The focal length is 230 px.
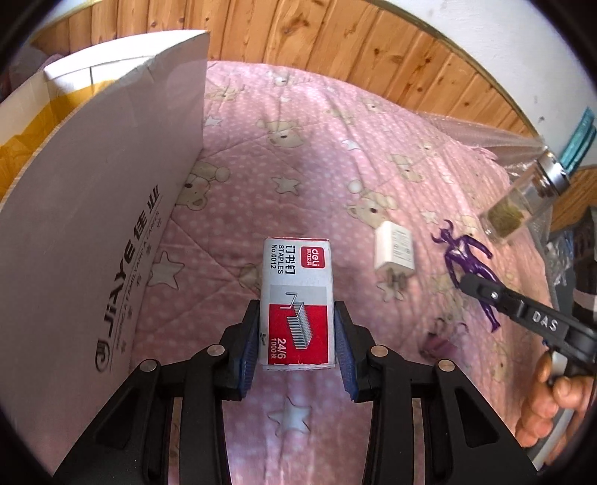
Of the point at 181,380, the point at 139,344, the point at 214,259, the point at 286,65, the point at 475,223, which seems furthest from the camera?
the point at 286,65

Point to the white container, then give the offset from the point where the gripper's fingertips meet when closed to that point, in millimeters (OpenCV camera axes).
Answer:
(101, 209), offset (-74, -49, -67)

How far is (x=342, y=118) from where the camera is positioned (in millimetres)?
298

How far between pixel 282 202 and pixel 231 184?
0.155 feet

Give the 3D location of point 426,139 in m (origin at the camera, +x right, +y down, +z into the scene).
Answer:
(0.258, -0.212, 0.365)

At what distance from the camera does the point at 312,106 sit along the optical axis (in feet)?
0.990

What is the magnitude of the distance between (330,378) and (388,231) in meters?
0.126

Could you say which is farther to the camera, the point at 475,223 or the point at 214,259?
the point at 475,223

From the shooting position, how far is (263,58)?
13.82 inches

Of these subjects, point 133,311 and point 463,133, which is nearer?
point 133,311

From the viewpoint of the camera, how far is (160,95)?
0.083 m

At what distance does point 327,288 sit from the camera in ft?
0.381

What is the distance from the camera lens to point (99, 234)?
0.214 ft

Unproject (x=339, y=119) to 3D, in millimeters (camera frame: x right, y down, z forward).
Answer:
(63, -184, 292)

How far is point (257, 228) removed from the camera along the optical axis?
174 mm

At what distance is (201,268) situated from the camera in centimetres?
14.8

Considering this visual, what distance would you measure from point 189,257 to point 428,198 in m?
0.283

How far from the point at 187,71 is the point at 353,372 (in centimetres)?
18.2
